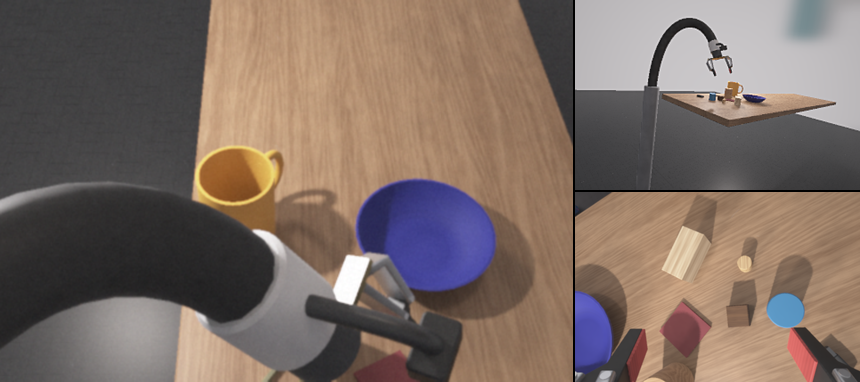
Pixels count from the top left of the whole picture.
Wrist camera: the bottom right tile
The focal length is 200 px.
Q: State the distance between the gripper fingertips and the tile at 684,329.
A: 17.1 cm.
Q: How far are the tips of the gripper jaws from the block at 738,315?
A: 12.8 cm.
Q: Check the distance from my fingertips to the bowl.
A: 32.1 cm.
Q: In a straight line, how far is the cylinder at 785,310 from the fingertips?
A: 12.9 cm.
